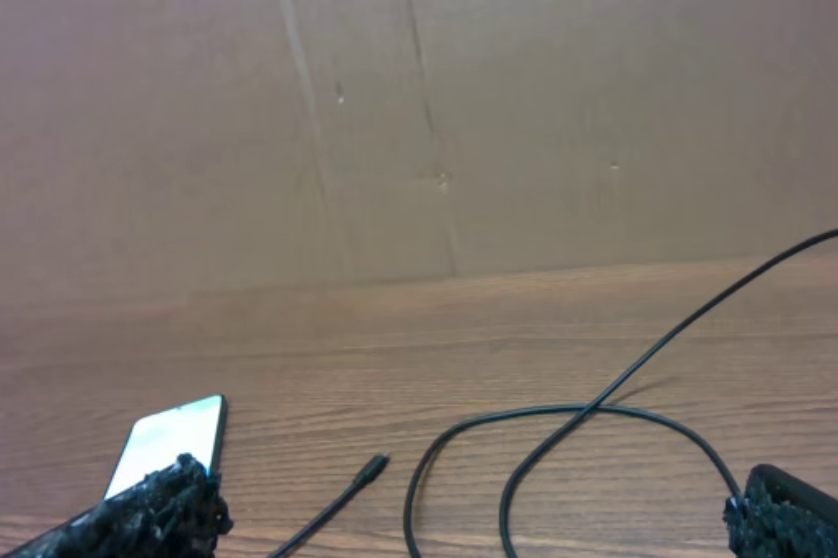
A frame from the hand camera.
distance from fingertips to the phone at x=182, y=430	16.7in
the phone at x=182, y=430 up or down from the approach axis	down
